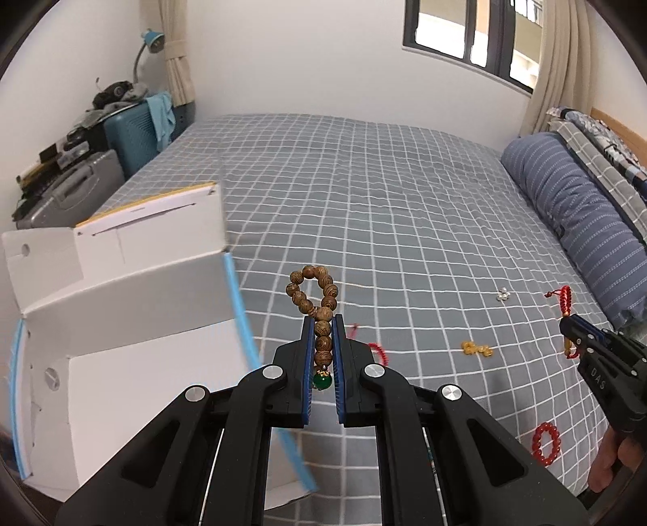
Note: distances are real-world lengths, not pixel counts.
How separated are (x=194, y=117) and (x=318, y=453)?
141.4 centimetres

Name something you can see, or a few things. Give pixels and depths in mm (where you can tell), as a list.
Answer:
- open white box [121,308]: 222 mm
- wooden bead bracelet [316,312]

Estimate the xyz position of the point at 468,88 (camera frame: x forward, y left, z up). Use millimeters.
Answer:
(768, -665, 812)

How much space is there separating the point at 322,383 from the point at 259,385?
2.07 inches

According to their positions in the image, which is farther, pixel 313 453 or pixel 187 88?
pixel 187 88

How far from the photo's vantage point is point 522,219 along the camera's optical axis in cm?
60.7

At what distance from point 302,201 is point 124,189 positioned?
0.628 m

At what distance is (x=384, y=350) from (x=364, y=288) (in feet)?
0.354

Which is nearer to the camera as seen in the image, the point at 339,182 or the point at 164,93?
the point at 339,182

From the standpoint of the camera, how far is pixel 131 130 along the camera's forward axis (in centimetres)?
62.7

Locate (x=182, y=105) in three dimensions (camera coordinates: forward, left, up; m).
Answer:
(0.871, 0.673, 0.773)

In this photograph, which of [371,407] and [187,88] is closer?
[371,407]

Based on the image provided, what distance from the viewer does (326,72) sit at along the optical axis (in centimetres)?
83.6

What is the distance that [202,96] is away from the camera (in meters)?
0.918

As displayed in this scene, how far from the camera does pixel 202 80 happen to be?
2.788 feet

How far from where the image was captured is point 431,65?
0.739 meters

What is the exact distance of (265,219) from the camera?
0.505 m

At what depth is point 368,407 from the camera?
0.209ft
